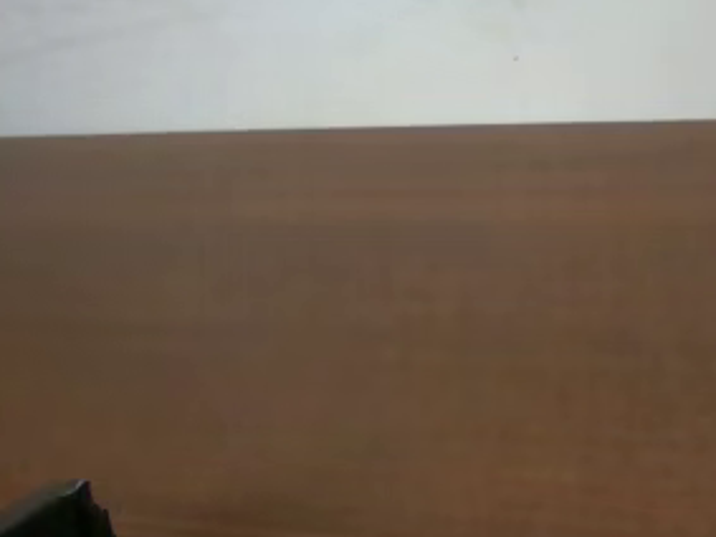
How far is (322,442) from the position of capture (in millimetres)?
363

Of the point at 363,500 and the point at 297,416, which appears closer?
the point at 363,500

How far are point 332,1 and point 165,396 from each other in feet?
1.084

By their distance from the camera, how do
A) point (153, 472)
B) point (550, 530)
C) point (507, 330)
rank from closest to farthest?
point (550, 530), point (153, 472), point (507, 330)

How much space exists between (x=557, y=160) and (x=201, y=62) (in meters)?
0.293

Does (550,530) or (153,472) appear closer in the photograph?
(550,530)

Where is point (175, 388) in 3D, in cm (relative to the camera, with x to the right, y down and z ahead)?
(-8.4, 5.7, 41.3)

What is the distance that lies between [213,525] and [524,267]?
0.695 feet

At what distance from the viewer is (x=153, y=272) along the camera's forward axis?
50.9 centimetres

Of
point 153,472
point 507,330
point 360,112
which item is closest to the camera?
point 153,472

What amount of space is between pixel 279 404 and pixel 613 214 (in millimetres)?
231

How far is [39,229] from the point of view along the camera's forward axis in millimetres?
582

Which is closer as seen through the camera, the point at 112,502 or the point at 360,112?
the point at 112,502

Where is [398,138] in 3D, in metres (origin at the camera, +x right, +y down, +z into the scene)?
(0.033, -0.100, 0.625)

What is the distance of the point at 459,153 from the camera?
1.930 feet

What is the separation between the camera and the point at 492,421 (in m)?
0.353

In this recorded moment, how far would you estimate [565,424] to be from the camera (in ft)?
1.128

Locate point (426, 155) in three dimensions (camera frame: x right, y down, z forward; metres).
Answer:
(0.051, -0.082, 0.592)

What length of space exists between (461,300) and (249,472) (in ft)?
0.470

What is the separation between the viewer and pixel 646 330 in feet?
1.268

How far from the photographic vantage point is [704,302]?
0.396m

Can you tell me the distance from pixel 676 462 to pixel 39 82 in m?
0.596

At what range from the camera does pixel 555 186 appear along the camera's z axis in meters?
0.525
